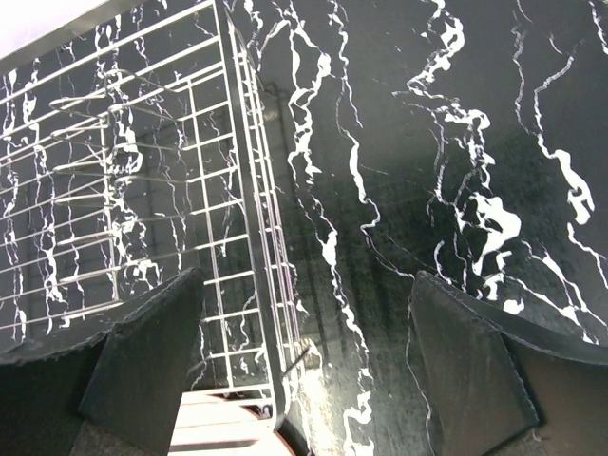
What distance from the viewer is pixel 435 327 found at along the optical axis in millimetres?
119

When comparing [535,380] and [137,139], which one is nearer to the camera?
[535,380]

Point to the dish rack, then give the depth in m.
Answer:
(123, 171), 0.392 m

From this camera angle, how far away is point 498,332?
0.08 m

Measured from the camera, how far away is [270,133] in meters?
0.34

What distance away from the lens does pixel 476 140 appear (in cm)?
27.6

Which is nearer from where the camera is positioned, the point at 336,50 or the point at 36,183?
the point at 336,50

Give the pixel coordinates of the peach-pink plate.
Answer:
(223, 417)

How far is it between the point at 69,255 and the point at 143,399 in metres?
0.38

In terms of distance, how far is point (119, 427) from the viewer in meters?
0.09

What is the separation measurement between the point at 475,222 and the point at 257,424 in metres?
0.23

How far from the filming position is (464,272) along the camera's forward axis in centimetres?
26.8

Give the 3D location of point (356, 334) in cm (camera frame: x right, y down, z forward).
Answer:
(3.8, 8.0, 28.9)

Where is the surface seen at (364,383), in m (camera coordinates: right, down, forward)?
(0.043, 0.115, 0.282)

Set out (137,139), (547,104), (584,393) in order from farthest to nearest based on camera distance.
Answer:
(137,139)
(547,104)
(584,393)

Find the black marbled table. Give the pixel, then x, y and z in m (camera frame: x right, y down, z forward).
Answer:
(427, 171), at (0.092, -0.047, 0.285)

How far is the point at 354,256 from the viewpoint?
297 mm

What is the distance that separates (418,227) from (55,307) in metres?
0.39

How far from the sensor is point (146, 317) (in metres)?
0.10

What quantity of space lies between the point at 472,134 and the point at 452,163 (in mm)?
26
